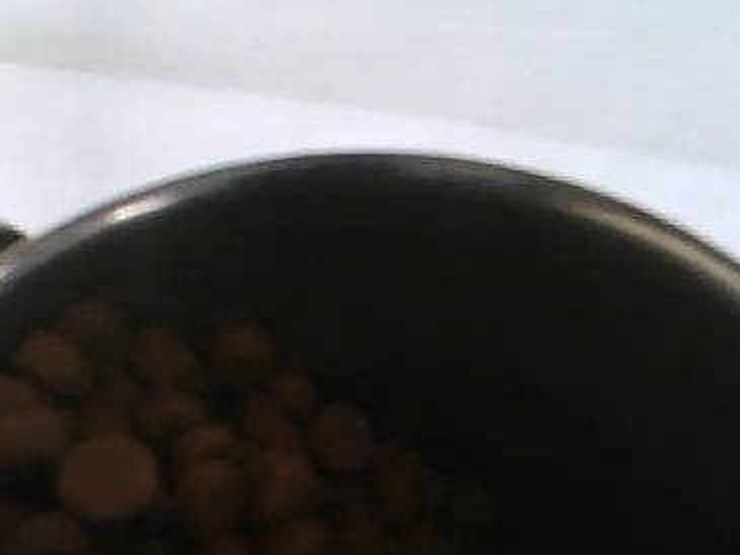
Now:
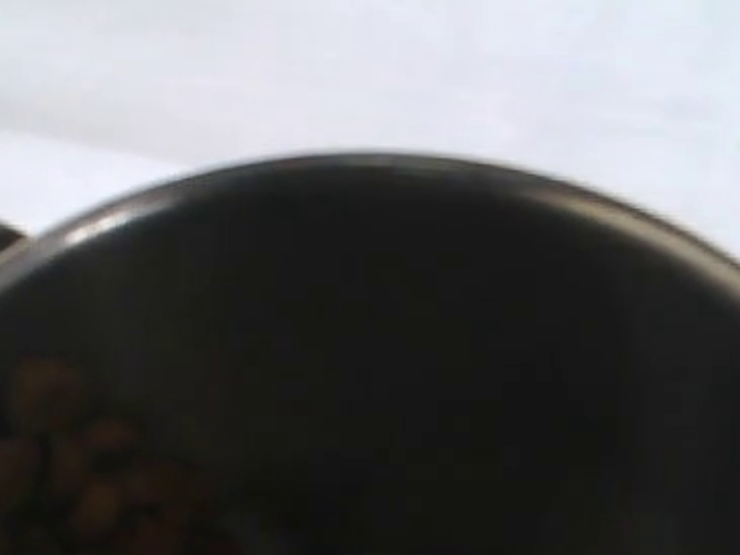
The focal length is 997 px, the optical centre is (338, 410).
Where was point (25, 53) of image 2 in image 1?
[242, 12]
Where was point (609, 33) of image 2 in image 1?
out of view
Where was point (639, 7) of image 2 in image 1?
out of view
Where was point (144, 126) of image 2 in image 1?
[357, 77]
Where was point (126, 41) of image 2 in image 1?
out of view
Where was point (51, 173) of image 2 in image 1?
[268, 130]
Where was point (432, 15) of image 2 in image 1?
out of view
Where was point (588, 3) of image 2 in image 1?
out of view
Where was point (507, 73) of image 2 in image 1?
out of view
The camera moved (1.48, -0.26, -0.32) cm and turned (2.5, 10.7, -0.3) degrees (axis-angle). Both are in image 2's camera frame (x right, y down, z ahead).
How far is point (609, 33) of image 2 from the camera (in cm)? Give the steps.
Match in image 1: out of view, so can't triangulate
Estimated depth ≈ 55.0 cm
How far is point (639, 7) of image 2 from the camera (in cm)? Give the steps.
Match in image 1: out of view, so can't triangulate
Estimated depth ≈ 55.0 cm
